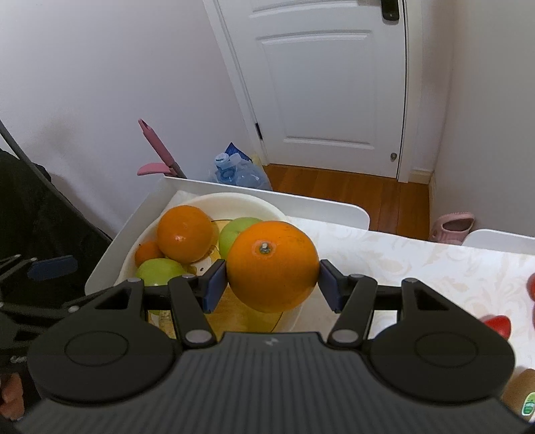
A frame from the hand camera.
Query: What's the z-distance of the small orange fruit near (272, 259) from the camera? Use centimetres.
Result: About 12.2 cm.
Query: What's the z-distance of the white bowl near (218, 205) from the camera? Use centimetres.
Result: About 28.0 cm.
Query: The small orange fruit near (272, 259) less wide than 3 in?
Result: Yep
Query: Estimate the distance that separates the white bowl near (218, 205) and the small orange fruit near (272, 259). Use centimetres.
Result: Roughly 17.2 cm in a straight line.
